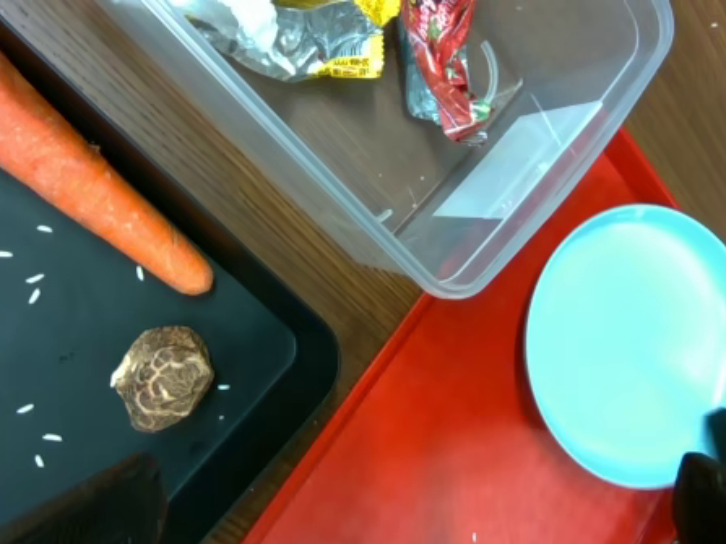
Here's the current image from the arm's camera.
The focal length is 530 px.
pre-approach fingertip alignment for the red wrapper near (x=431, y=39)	right: 0 inches, up: 3 inches
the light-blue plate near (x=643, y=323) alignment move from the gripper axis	right: 6 inches, down: 5 inches
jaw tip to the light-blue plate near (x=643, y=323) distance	13 inches
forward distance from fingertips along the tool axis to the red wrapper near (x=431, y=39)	9 inches
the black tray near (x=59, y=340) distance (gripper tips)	8 inches
